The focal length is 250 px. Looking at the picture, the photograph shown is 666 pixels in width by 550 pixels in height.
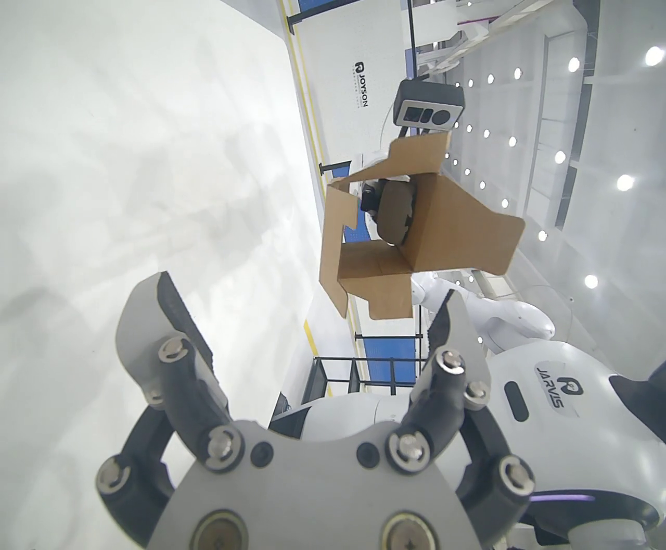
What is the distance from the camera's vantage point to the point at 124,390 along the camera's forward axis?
7.38 inches

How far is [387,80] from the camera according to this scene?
7.802 ft

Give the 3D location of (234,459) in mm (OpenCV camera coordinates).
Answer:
(-19, 40, 54)

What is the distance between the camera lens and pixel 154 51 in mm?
221

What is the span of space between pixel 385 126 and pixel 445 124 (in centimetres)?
282.8

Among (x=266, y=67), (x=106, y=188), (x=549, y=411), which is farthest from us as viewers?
(x=266, y=67)

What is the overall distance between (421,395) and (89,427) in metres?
0.218

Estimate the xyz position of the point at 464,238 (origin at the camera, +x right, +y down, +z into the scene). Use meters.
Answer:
(0.095, -0.027, 0.160)

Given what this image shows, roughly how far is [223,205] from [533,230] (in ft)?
18.637

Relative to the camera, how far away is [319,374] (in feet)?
7.685

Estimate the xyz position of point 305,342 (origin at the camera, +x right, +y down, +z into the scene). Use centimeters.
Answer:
(-11.6, 56.5, 224.6)

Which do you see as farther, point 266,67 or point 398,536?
point 266,67

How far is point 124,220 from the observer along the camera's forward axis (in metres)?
0.196

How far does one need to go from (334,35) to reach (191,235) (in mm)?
3126

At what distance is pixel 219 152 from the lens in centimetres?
32.0

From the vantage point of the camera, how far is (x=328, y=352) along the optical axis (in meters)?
2.831

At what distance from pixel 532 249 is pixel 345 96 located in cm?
427.6

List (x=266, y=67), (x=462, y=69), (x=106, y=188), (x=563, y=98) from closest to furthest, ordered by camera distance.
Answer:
(x=106, y=188) → (x=266, y=67) → (x=563, y=98) → (x=462, y=69)

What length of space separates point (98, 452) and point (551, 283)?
18.522 feet

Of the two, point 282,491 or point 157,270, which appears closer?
point 282,491

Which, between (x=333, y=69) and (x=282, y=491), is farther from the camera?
(x=333, y=69)

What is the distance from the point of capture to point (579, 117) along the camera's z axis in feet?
10.170

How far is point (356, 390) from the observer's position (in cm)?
214.3
